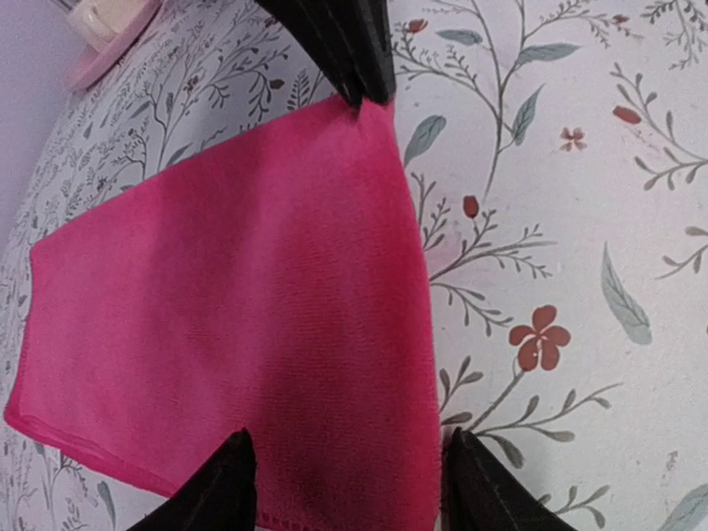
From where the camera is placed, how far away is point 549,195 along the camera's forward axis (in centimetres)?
10.9

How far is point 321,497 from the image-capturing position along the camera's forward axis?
96 mm

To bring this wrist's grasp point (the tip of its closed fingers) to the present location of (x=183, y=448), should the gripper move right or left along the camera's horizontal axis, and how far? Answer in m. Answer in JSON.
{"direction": "left", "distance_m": 0.064}

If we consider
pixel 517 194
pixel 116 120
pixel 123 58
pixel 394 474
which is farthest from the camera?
pixel 123 58

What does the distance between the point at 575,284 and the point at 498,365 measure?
33 mm

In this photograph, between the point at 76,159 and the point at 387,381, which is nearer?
the point at 387,381

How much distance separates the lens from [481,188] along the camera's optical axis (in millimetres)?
119

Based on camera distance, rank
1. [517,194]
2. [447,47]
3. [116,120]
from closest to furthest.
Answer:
[517,194]
[447,47]
[116,120]

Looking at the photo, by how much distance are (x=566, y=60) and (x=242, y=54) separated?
0.640 ft

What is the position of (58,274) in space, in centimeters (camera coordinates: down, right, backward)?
(1.0, -20.3, -20.7)

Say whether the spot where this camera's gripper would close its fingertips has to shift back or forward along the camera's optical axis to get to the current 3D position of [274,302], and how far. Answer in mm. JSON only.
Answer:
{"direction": "forward", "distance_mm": 25}

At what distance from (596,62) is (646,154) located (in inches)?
1.84

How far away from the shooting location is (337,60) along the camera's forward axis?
0.094 m

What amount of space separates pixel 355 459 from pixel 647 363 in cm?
8.7

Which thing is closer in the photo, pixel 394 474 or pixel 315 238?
pixel 394 474

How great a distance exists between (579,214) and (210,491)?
12.3 centimetres

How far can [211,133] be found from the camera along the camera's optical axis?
19.8 cm

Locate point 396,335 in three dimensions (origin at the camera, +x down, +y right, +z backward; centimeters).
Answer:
(2.0, 1.2, -9.7)

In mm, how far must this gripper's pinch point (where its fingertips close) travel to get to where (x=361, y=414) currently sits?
11

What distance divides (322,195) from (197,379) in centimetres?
8.1

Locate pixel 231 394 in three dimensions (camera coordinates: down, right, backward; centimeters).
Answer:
(4.6, -4.1, -11.9)

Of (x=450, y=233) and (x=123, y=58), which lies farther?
(x=123, y=58)

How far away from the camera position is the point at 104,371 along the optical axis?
0.155m

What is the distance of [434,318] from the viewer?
0.112 metres

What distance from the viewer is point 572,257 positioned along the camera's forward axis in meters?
0.099

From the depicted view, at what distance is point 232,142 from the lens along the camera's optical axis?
0.154 metres

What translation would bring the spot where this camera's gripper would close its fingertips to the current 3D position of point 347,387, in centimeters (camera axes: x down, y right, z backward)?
(-1.7, -0.1, -0.6)
